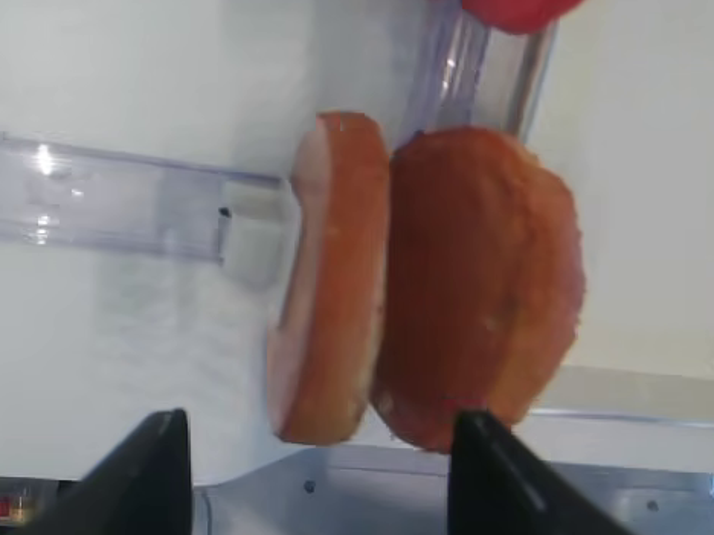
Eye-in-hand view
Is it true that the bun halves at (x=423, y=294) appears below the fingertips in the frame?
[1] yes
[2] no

2

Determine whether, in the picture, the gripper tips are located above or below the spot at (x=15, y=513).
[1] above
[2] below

1

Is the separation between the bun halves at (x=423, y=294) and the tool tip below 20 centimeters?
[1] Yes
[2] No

1

